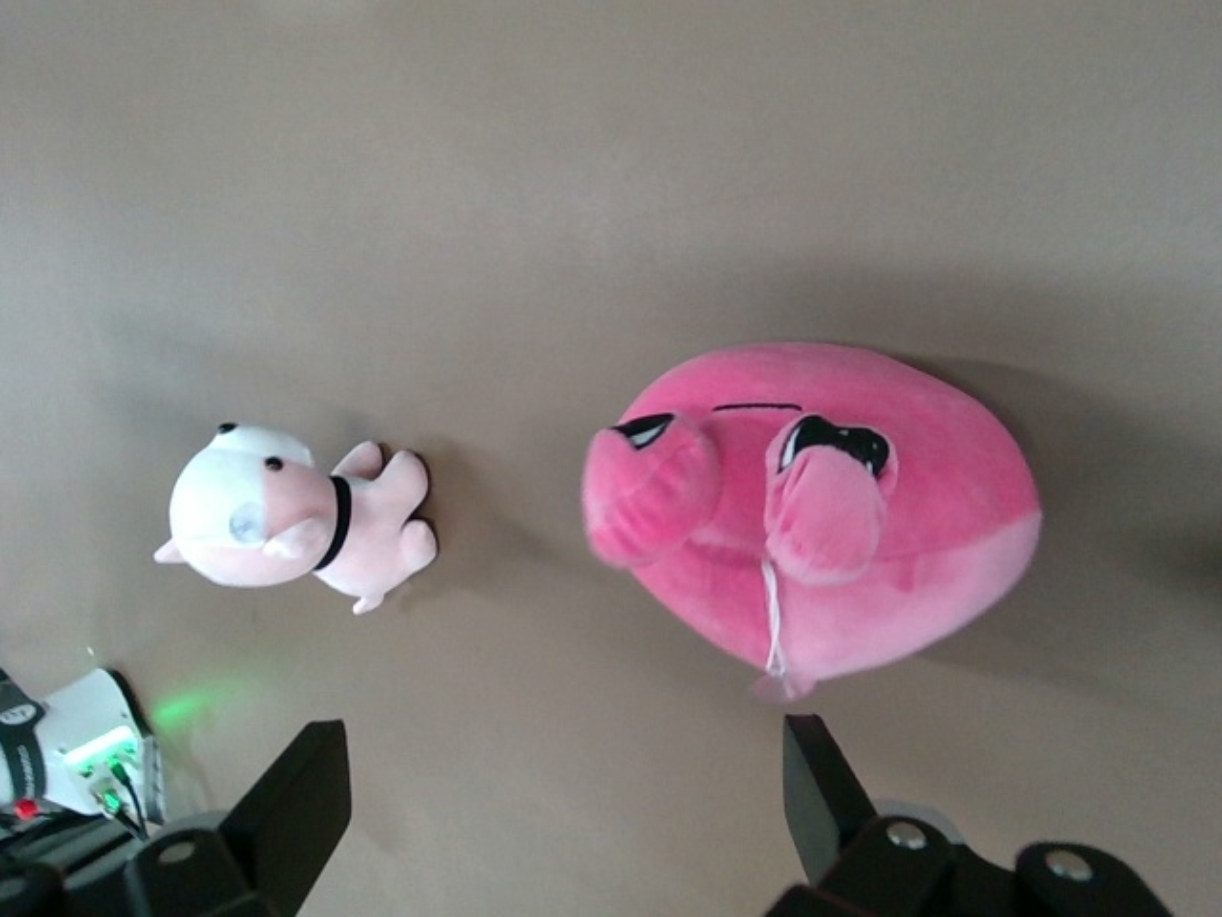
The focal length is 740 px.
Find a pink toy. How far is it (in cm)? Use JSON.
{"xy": [816, 501], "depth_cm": 22.3}
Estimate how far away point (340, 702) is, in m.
0.734
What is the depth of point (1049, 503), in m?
0.337
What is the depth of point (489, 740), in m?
0.607
